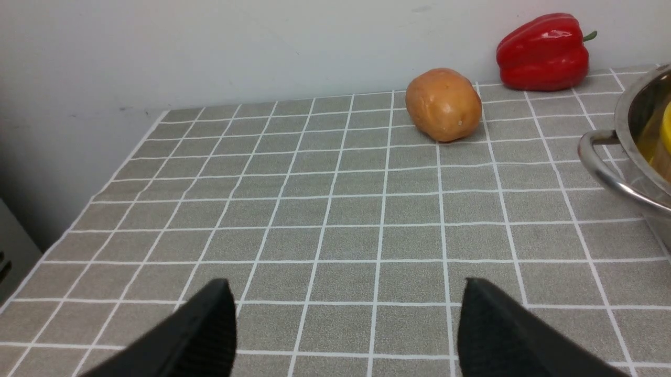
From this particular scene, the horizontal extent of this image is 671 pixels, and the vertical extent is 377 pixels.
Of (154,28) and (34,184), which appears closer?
(154,28)

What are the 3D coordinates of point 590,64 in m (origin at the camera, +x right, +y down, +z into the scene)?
(0.288, -0.148, 0.542)

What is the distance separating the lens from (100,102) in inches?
24.49

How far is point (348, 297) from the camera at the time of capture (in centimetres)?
31.6

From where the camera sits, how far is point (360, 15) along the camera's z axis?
52.5 cm

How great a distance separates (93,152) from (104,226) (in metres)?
0.310

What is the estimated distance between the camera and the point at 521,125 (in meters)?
0.464

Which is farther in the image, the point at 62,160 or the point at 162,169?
the point at 62,160

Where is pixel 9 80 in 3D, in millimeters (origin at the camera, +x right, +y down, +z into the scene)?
(-423, -147, 610)

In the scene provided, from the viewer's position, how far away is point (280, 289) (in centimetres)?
33.0

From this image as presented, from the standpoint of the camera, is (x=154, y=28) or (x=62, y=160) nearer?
(x=154, y=28)

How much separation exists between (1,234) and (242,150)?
1.343 feet

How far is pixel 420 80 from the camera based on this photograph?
461mm

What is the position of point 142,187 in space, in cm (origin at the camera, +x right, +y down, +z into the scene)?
(-18.9, -0.7, 46.1)

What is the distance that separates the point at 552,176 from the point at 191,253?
0.299 meters

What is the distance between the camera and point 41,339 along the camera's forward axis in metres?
0.319

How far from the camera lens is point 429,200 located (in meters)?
0.388

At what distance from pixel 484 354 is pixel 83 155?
2.325ft

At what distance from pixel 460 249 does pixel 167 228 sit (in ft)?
0.788

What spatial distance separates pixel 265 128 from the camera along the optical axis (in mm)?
528

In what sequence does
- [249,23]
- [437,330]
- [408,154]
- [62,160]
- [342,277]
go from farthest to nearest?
1. [62,160]
2. [249,23]
3. [408,154]
4. [342,277]
5. [437,330]

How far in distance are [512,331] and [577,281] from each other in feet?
0.815

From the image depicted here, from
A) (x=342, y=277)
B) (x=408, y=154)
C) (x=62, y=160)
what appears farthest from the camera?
(x=62, y=160)
